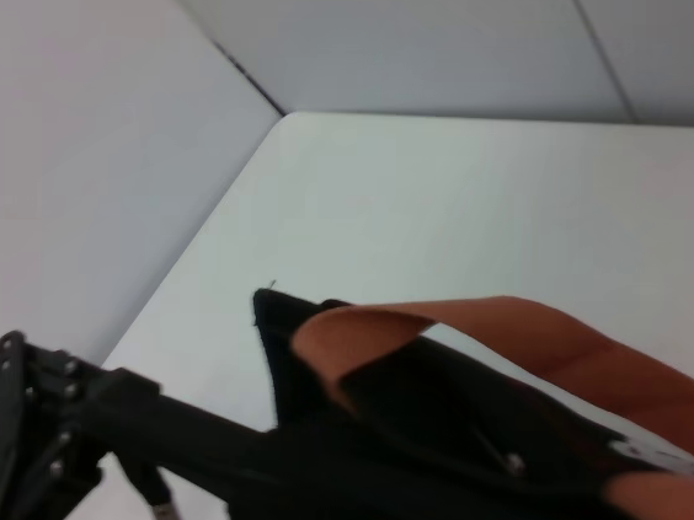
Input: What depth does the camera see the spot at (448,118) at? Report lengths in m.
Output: It's about 0.600 m away.
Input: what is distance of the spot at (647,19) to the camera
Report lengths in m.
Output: I'd estimate 0.388 m.
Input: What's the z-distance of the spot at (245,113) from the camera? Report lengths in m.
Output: It's about 0.780 m away.
